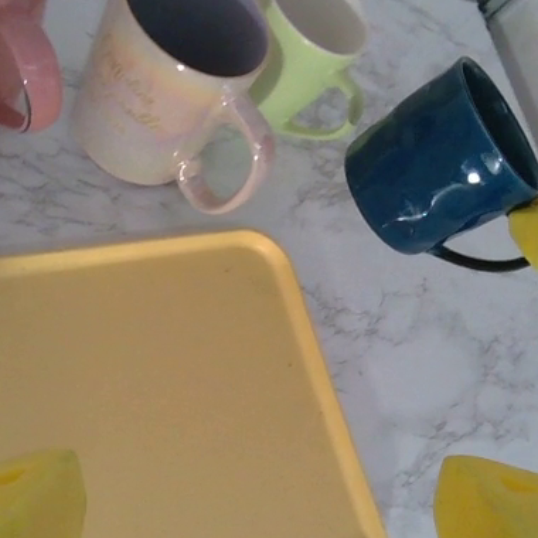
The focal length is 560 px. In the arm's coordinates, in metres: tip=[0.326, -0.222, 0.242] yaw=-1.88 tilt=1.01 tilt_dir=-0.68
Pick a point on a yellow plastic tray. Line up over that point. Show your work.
Yellow plastic tray: at (164, 360)
Where the gripper would land: (40, 515)
Offset right in the image ≈ 0.059 m
Offset up in the image ≈ 0.091 m
Image right, in the arm's axes = (cos(yaw), sin(yaw)) = (cos(-1.88), sin(-1.88)) = (-0.304, -0.953)
Image up, in the arm's axes = (-sin(yaw), cos(yaw)) = (0.953, -0.304)
Move = offset right × image right + offset up × image up = 0.059 × (-0.304, -0.953) + 0.091 × (0.953, -0.304) = (0.069, -0.084) m
Goal = tip + move = (0.326, -0.222) + (0.069, -0.084) = (0.395, -0.306) m
Length of the move = √(0.069² + (-0.084)²) = 0.109 m
Lined up before moving (within 0.02 m)? 0.109 ≥ 0.02, so no
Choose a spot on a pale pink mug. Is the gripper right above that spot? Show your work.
Pale pink mug: at (126, 128)
Where the gripper would land: (40, 515)
Offset right in the image ≈ 0.006 m
Offset up in the image ≈ 0.207 m
Image right, in the arm's axes = (cos(yaw), sin(yaw)) = (cos(-1.88), sin(-1.88)) = (-0.304, -0.953)
Image up, in the arm's axes = (-sin(yaw), cos(yaw)) = (0.953, -0.304)
Move = offset right × image right + offset up × image up = 0.006 × (-0.304, -0.953) + 0.207 × (0.953, -0.304) = (0.195, -0.069) m
Goal = tip + move = (0.326, -0.222) + (0.195, -0.069) = (0.521, -0.291) m
Length of the move = √(0.195² + (-0.069)²) = 0.207 m
Lined up (within 0.02 m)? 0.207 ≥ 0.02, so no
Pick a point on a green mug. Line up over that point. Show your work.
Green mug: at (312, 10)
Where the gripper would land: (40, 515)
Offset right in the image ≈ 0.116 m
Offset up in the image ≈ 0.335 m
Image right, in the arm's axes = (cos(yaw), sin(yaw)) = (cos(-1.88), sin(-1.88)) = (-0.304, -0.953)
Image up, in the arm's axes = (-sin(yaw), cos(yaw)) = (0.953, -0.304)
Move = offset right × image right + offset up × image up = 0.116 × (-0.304, -0.953) + 0.335 × (0.953, -0.304) = (0.284, -0.212) m
Goal = tip + move = (0.326, -0.222) + (0.284, -0.212) = (0.610, -0.434) m
Length of the move = √(0.284² + (-0.212)²) = 0.354 m
Lined up before moving (within 0.02 m)? 0.354 ≥ 0.02, so no
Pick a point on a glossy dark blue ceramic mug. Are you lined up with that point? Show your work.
Glossy dark blue ceramic mug: at (448, 163)
Where the gripper would land: (40, 515)
Offset right in the image ≈ 0.154 m
Offset up in the image ≈ 0.175 m
Image right, in the arm's axes = (cos(yaw), sin(yaw)) = (cos(-1.88), sin(-1.88)) = (-0.304, -0.953)
Image up, in the arm's axes = (-sin(yaw), cos(yaw)) = (0.953, -0.304)
Move = offset right × image right + offset up × image up = 0.154 × (-0.304, -0.953) + 0.175 × (0.953, -0.304) = (0.120, -0.200) m
Goal = tip + move = (0.326, -0.222) + (0.120, -0.200) = (0.446, -0.422) m
Length of the move = √(0.120² + (-0.200)²) = 0.233 m
Lined up (within 0.02 m)? 0.233 ≥ 0.02, so no
